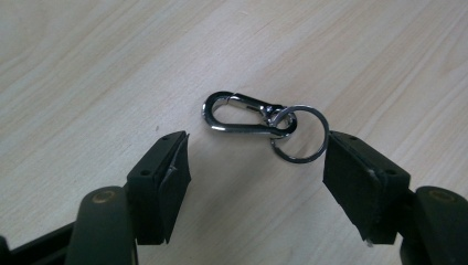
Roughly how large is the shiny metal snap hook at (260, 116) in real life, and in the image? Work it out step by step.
Real size: about 4.8 cm
Edge pixels: (202, 108), (296, 121)
Apparent size = sqrt((296 - 202)^2 + (121 - 108)^2) = 95 px
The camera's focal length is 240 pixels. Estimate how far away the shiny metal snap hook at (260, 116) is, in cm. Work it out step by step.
Distance from the camera = focal length * real size / apparent size = 240 * 4.8 / 95 = 12.1 cm
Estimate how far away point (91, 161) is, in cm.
11.5
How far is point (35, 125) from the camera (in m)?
0.113
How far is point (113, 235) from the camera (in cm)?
5.3
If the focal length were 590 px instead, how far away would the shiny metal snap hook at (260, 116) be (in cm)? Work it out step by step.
Distance from the camera = focal length * real size / apparent size = 590 * 4.8 / 95 = 29.8 cm
